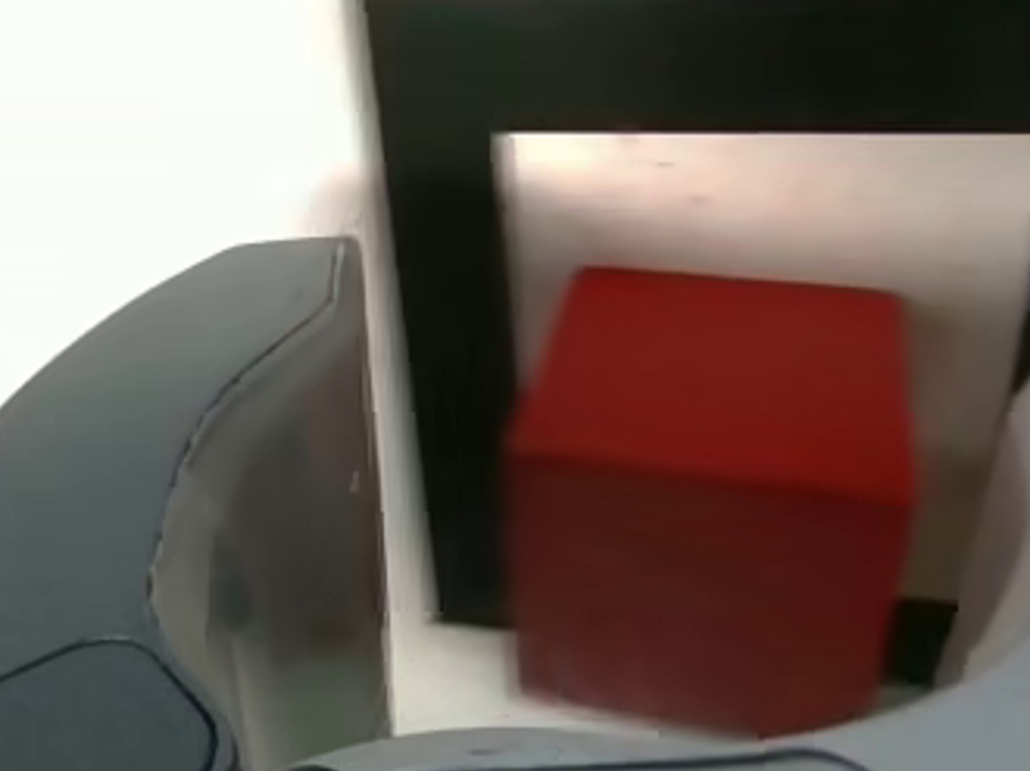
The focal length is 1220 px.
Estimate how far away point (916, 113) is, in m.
0.14
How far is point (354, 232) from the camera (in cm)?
16.6
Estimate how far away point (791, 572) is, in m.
0.12
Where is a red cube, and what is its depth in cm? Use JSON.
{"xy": [710, 447], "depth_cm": 12.5}
